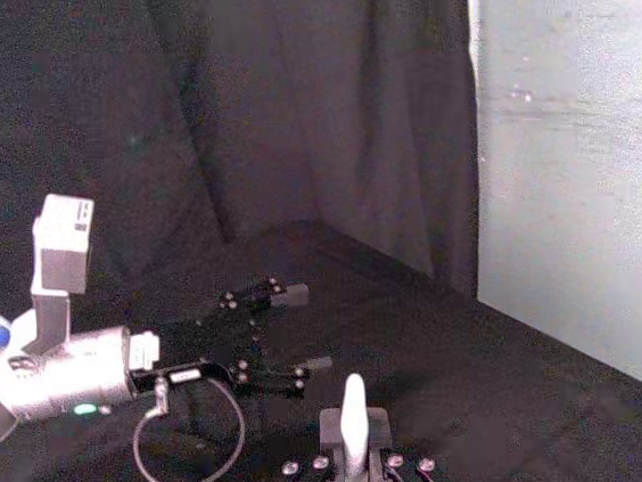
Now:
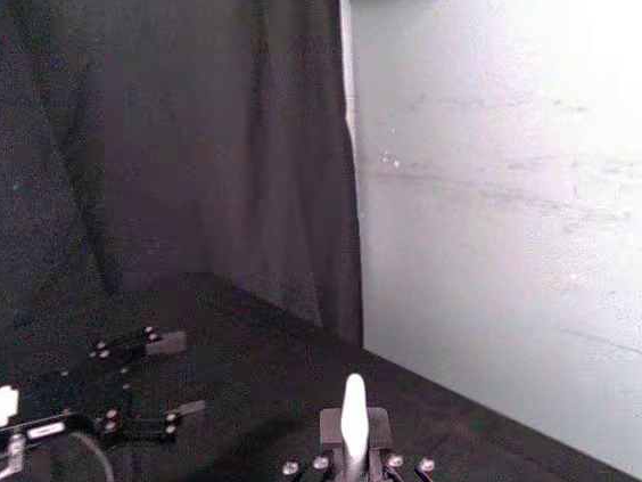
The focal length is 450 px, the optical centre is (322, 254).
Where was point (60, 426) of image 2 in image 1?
[198, 373]
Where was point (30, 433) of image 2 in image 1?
[171, 377]
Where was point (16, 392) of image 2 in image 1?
[157, 338]
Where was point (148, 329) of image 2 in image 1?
[272, 281]
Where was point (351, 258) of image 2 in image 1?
[468, 205]
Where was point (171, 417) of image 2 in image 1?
[299, 372]
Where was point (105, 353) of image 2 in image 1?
[233, 304]
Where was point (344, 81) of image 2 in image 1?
[469, 5]
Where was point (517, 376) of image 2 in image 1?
out of view
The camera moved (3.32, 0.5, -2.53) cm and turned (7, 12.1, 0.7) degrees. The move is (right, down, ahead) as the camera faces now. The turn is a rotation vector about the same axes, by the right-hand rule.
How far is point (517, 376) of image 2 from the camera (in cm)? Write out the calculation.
Same point in image 1: out of view, so can't triangulate
Estimated depth ≈ 77.9 cm
